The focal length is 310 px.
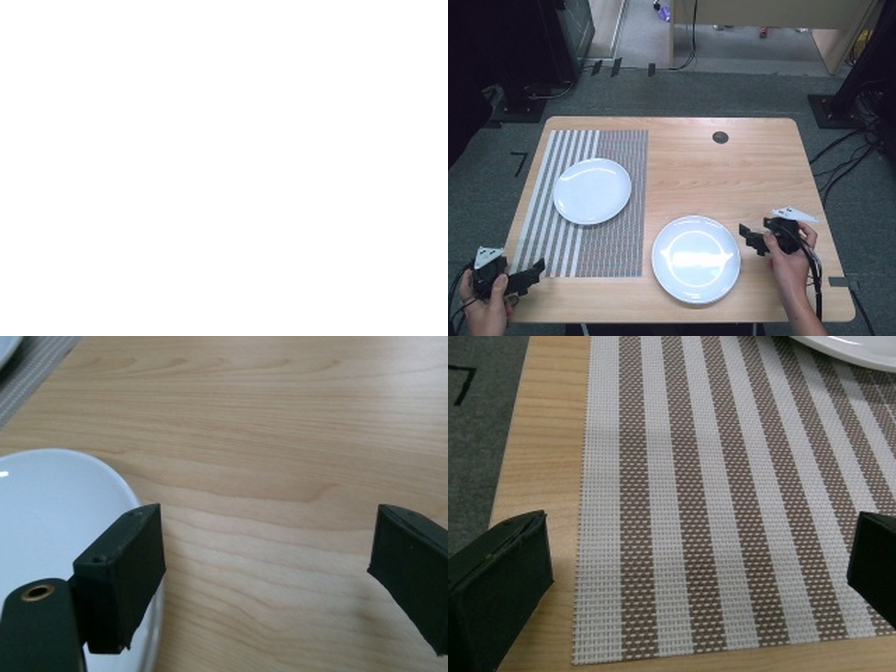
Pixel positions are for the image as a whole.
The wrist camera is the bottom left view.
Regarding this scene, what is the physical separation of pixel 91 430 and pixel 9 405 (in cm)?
11.3

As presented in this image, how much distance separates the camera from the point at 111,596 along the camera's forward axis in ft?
0.223

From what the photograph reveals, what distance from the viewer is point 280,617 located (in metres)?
0.126

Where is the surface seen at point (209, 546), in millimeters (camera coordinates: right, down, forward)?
(-7, 21, 153)

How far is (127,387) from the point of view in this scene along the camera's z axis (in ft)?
0.806

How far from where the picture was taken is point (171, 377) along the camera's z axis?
0.237 meters

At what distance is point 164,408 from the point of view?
0.219m

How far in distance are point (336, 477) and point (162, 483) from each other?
98mm

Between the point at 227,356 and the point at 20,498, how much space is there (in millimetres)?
170

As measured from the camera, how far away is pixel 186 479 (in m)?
0.179

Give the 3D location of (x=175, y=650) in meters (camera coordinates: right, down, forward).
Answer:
(-0.020, 0.063, 0.132)

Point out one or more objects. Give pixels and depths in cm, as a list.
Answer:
- placemat (10,392): 29.3 cm

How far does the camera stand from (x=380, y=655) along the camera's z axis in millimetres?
109

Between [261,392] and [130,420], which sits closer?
[261,392]

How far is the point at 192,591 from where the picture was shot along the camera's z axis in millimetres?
143

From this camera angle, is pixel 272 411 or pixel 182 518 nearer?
pixel 182 518

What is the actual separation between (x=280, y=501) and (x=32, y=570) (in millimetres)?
137

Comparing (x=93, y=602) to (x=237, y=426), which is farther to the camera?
(x=237, y=426)
